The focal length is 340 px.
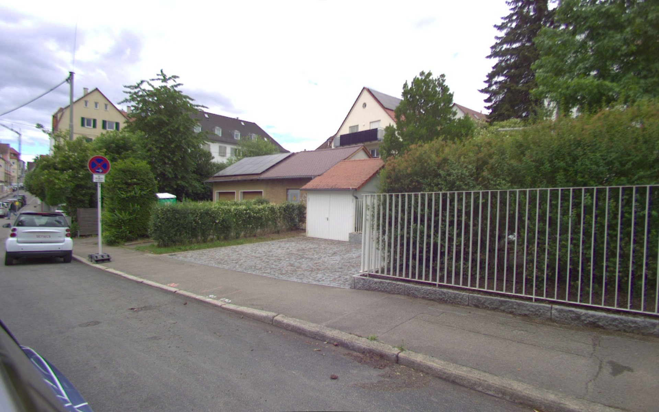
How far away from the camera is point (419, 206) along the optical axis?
19.1 feet

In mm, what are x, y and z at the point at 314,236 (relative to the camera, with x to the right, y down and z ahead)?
(-468, 1504, 16875)

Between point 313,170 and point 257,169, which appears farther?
point 257,169

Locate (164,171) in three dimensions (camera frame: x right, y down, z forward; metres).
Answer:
(-12.56, -2.56, 26.93)

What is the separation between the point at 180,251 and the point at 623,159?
12.0 meters

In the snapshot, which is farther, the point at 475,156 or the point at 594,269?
the point at 475,156

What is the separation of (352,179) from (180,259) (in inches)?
334

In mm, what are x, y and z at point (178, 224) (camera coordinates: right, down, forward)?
(-5616, 721, 13165)

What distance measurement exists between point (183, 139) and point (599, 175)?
93.6 feet

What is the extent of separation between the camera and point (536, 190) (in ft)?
15.4

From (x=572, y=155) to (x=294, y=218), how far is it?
1456 centimetres

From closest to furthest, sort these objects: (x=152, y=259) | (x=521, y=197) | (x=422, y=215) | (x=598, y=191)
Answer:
(x=598, y=191) < (x=521, y=197) < (x=422, y=215) < (x=152, y=259)

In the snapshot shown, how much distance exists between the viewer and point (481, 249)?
5540 mm

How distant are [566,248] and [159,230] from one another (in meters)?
12.3

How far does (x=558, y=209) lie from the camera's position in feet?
14.8

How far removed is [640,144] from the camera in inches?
155

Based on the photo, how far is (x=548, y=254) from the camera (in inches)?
183

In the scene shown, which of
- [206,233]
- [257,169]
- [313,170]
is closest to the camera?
[206,233]

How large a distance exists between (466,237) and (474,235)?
0.19 m

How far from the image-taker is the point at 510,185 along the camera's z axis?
474 centimetres

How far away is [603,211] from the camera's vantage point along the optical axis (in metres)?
4.30

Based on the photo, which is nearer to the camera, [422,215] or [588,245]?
[588,245]

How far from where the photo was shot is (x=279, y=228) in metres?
17.5
